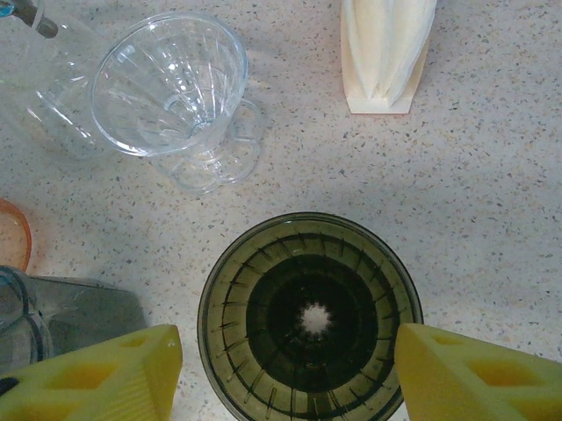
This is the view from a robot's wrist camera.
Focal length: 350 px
Query: Estimate how far from the lens the dark green dripper at (308, 254) is.
Result: 19.6 cm
Query: Looking at this photo, would you say the spot at (242, 198) is nearer to the camera than the coffee filter at (386, 48)?
Result: no
Query: Which is farther from the spot the photo was taken from, the spot at (82, 210) or the spot at (483, 246)?
Result: the spot at (82, 210)
Query: Straight-line distance, the coffee filter at (386, 48) to the dark green dripper at (308, 254)?
Result: 15.1 cm
Query: Along the viewing direction, how far away is the spot at (24, 344)?
Result: 16.3 cm
Query: Quick one: the spot at (234, 103) or the spot at (310, 84), which is farther out from the camera?
Result: the spot at (310, 84)
Query: i need the depth for the spot at (294, 80)
Result: 29.7 cm
Query: How distant is the spot at (294, 80) from the spot at (310, 84)?
Result: 1.5 cm
